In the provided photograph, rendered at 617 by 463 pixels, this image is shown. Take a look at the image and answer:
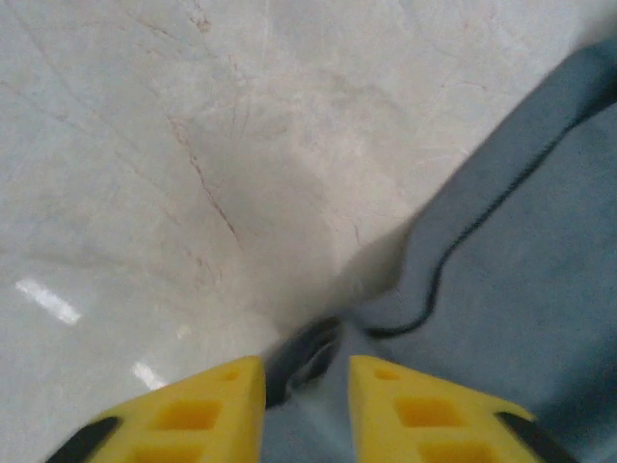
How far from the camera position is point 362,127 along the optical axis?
0.12 m

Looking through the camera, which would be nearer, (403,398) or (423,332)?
(403,398)

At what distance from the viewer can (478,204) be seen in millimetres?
129

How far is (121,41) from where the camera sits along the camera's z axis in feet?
0.34

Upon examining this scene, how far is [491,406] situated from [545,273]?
0.09 metres

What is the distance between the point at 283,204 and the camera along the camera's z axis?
0.12 metres

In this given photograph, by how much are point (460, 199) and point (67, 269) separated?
12.8 cm

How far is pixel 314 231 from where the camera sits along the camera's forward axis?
12.3cm

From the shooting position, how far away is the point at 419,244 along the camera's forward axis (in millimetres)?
128

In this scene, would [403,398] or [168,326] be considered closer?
[403,398]

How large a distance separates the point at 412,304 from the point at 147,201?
89 mm

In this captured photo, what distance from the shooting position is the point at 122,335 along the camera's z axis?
0.12 m

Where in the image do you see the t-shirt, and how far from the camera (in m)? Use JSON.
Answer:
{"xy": [521, 290], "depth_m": 0.133}

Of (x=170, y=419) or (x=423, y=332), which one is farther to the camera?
(x=423, y=332)

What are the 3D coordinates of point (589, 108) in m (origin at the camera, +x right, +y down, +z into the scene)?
(0.098, -0.042, 0.128)

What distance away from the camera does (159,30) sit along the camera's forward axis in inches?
4.08

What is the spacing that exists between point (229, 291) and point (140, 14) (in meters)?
0.08

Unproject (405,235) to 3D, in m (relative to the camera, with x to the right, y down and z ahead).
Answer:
(0.035, 0.001, 0.129)
